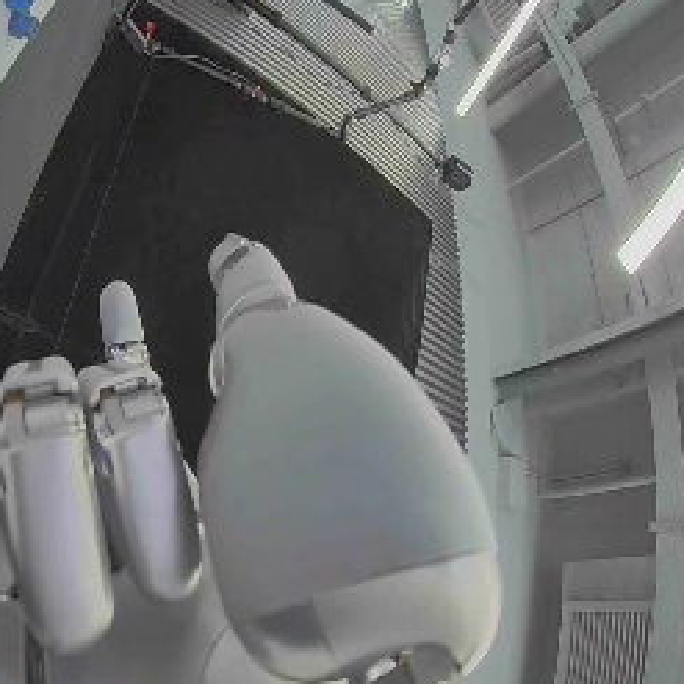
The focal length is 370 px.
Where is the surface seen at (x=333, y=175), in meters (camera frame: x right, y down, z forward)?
(-0.016, -0.475, 1.307)

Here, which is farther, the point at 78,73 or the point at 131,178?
the point at 131,178

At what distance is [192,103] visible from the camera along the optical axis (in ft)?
3.155

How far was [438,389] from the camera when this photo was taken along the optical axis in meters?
1.686

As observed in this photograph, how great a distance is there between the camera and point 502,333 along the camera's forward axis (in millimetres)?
2435

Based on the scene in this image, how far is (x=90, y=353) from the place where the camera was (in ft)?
2.327

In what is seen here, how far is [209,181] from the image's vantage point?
0.974 metres

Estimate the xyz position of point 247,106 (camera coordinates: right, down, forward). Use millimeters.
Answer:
(-278, -611, 1087)

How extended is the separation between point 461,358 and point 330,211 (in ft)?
3.132

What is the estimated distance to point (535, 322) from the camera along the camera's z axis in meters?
2.916

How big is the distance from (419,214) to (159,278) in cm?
116.0

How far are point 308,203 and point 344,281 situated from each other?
9.47 inches

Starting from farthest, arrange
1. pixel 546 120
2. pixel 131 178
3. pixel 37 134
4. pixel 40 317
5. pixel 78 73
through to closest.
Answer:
pixel 546 120
pixel 131 178
pixel 40 317
pixel 78 73
pixel 37 134

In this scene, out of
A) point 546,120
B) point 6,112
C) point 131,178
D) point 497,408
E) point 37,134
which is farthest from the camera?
point 546,120

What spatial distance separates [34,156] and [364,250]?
110.7 cm

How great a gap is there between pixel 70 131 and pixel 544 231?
3.360 meters

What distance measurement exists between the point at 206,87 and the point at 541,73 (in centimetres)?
323.7

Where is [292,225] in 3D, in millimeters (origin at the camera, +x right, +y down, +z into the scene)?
(-151, -293, 1153)

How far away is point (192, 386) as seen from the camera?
0.882 m

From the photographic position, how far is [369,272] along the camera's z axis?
4.487ft

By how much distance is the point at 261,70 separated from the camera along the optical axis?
3.840 feet

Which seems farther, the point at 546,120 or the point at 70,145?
the point at 546,120

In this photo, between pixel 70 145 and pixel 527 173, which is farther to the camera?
pixel 527 173
